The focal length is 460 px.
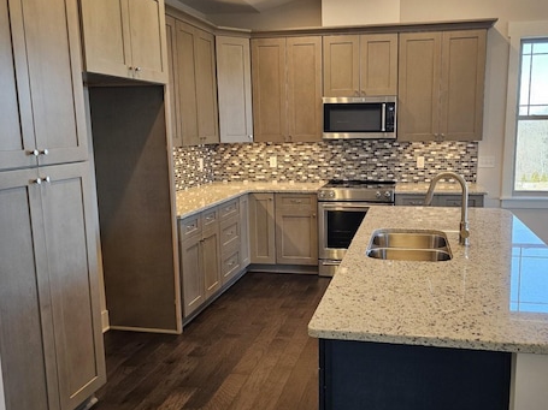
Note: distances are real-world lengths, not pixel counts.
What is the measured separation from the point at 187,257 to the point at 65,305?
3.81 ft

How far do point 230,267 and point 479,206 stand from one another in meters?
2.33

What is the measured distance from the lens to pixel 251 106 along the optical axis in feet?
15.5

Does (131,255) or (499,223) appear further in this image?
(131,255)

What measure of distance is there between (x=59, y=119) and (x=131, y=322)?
1800 millimetres

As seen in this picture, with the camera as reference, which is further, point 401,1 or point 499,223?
point 401,1

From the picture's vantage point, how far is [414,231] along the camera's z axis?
235cm

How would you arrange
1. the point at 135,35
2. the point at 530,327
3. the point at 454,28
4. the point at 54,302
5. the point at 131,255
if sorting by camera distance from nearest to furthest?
the point at 530,327 → the point at 54,302 → the point at 135,35 → the point at 131,255 → the point at 454,28

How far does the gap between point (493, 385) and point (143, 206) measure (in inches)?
101

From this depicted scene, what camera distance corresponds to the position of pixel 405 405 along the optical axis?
4.39ft

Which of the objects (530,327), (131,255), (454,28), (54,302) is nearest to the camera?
(530,327)

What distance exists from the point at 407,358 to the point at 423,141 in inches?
133

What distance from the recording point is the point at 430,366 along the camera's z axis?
131cm

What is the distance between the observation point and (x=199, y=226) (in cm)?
355

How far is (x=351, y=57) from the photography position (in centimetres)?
438

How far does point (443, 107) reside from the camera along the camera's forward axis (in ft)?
13.9

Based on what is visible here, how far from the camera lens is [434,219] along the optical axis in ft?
8.52

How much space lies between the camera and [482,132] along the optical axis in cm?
426

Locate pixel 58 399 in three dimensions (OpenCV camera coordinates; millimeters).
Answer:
(-997, 910, 2252)

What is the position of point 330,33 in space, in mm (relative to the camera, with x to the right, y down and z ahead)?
(557, -1680, 4400)

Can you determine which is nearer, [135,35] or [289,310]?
[135,35]

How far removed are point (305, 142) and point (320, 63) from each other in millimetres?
828

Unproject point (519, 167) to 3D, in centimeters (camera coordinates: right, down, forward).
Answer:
(256, -39, 453)
